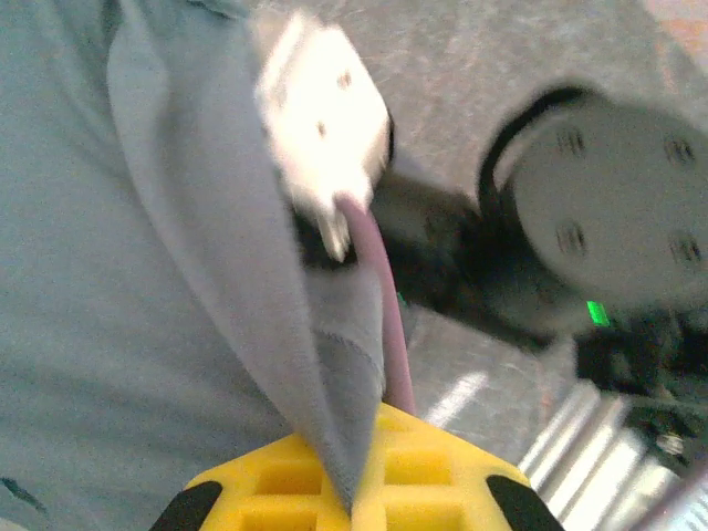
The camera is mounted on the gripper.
Input: depth of the t-shirt located at (100, 277)
Measure in centimeters. Roughly is fine. Answer in JSON.
Output: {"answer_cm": 26}
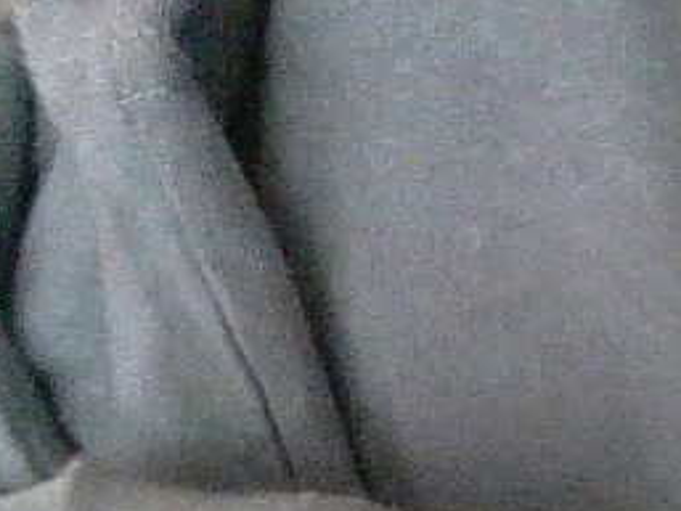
Input: depth of the t-shirt located at (478, 239)
Measure in centimeters. Roughly is fine. Answer in JSON.
Output: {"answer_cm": 12}
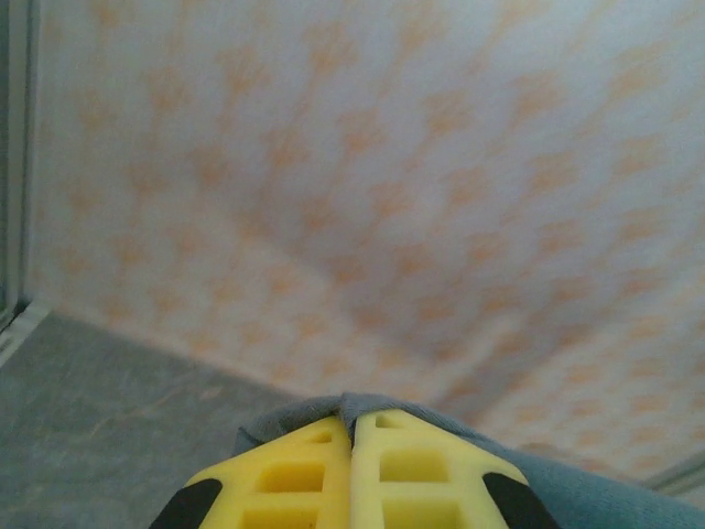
Input: depth of point (288, 240)
Measure in centimeters. Roughly is fine. Answer in JSON.
Output: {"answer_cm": 58}
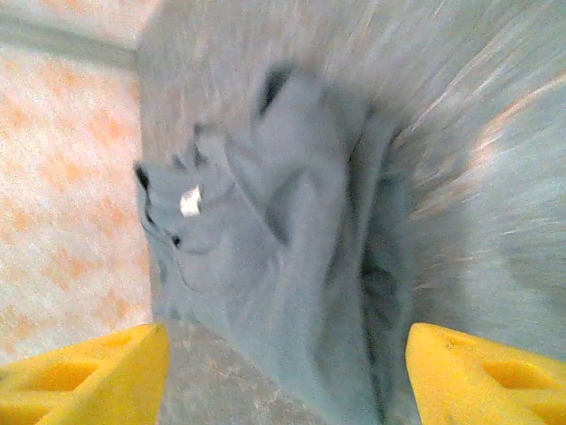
Input: depth of the patterned wall located at (62, 177)
Measure in centimeters. Roughly is fine. Answer in JSON.
Output: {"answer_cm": 50}
